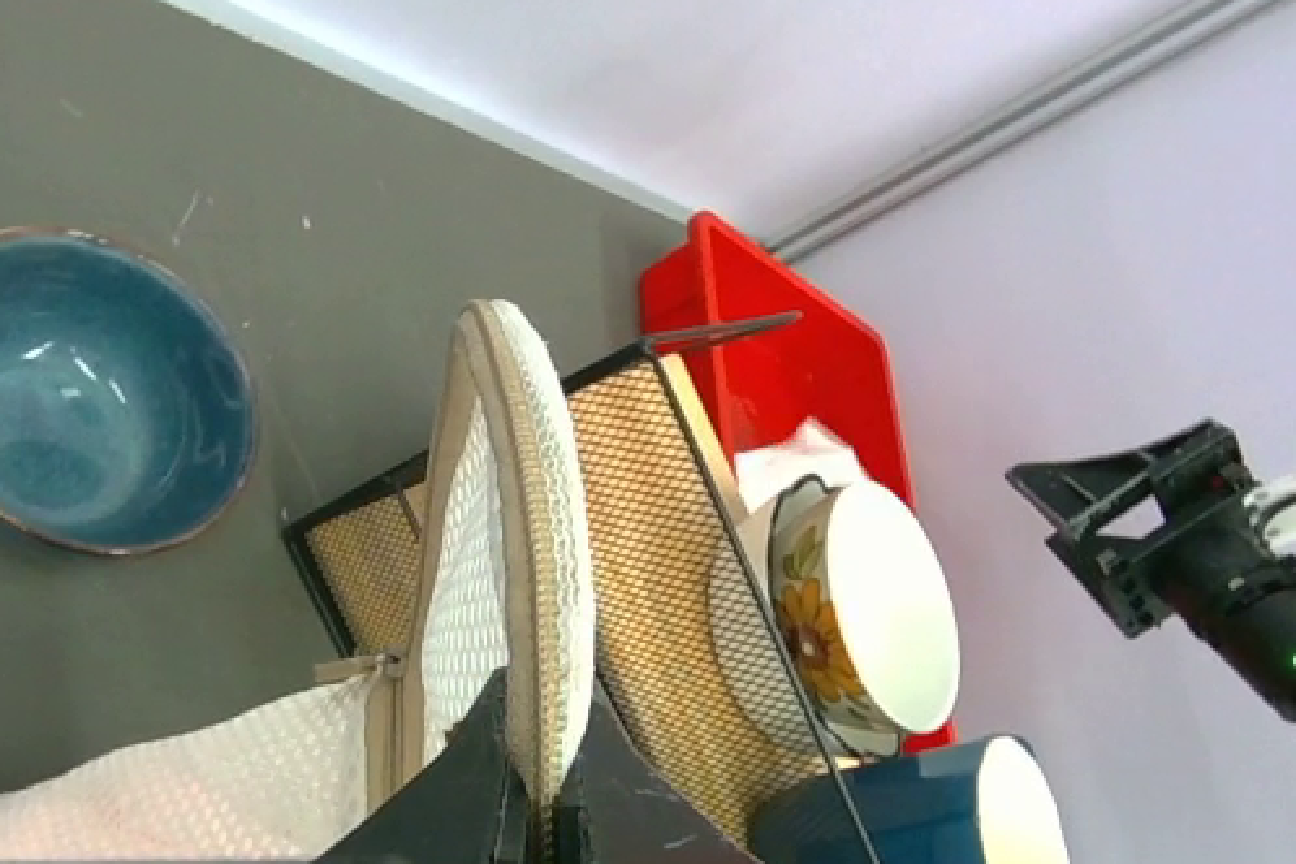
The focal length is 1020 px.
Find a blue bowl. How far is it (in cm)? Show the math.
Position in the image: (76, 391)
Endpoints: (18, 526), (138, 257)
Apparent size = √((138 − 18)² + (526 − 257)²) = 295 px
Actual size ≈ 12.5 cm
Depth = focal length × actual size / apparent size = 1020 × 12.5 / 295 = 43.2 cm
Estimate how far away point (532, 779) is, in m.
0.10
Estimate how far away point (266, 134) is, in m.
0.60
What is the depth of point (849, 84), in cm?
83.0
